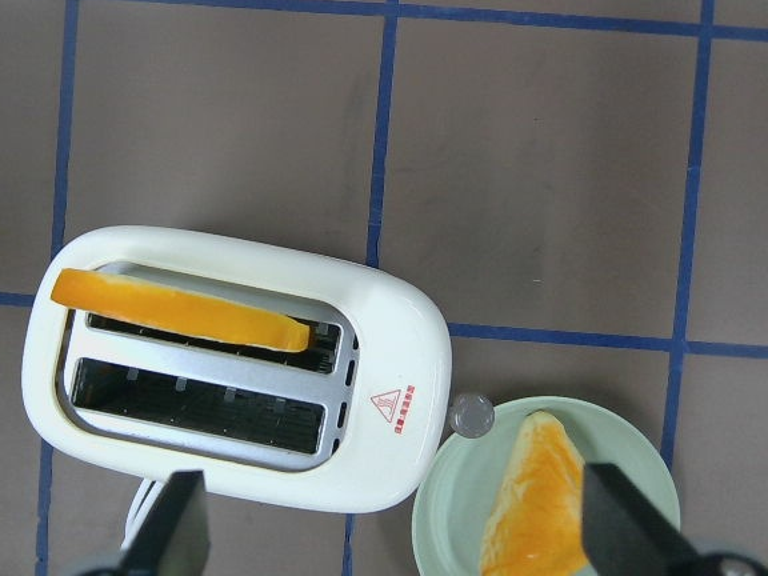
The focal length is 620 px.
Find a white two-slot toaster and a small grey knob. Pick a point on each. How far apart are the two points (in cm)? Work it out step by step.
White two-slot toaster: at (331, 428), depth ≈ 31.5 cm
Small grey knob: at (470, 412), depth ≈ 32.6 cm
Gap across the image ≈ 7.3 cm
Depth gap = 32.6 - 31.5 = 1.1 cm
Straight-line distance = √(gap across the image² + depth gap²) = √(7.3² + 1.1²) = 7.4 cm
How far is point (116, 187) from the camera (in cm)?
47.4
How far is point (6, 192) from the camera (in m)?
0.476
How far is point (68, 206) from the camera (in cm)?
47.5
